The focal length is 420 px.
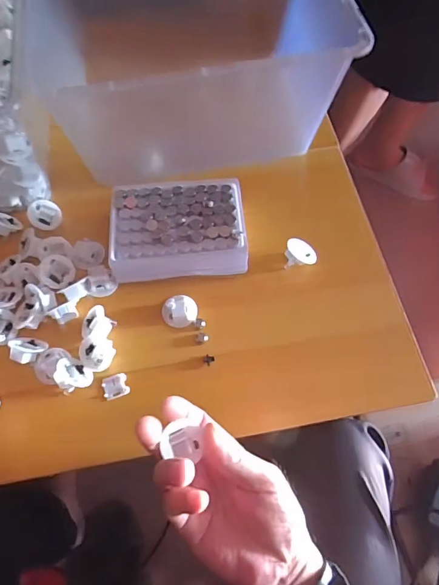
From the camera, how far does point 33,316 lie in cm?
38.9

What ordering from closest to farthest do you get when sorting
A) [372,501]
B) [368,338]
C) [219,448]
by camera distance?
[219,448]
[372,501]
[368,338]

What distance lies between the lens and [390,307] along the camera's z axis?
0.408m

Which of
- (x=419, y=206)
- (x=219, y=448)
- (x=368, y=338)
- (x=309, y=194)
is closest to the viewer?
(x=219, y=448)

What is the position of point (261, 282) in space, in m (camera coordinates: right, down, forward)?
(0.041, -0.010, 0.421)

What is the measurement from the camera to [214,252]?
399 mm

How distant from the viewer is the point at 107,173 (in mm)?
466

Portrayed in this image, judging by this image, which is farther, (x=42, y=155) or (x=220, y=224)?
(x=42, y=155)

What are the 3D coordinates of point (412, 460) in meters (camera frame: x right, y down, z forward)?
(0.240, 0.209, 0.526)

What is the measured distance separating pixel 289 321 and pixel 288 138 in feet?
0.692

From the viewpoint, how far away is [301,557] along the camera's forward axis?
0.987ft

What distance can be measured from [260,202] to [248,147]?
2.71 inches

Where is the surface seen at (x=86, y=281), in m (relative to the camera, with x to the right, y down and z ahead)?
(-0.129, -0.010, 0.409)

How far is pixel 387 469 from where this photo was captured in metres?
0.392

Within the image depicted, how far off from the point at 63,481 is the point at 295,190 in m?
0.649

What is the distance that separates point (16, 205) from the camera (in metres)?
0.450

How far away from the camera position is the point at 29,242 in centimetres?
42.5

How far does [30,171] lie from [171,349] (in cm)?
22.2

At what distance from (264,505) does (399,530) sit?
301mm

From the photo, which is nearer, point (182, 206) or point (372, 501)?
point (372, 501)

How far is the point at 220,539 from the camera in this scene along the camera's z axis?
0.296 meters

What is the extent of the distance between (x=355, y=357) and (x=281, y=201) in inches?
7.48

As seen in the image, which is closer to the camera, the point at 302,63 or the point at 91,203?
the point at 302,63
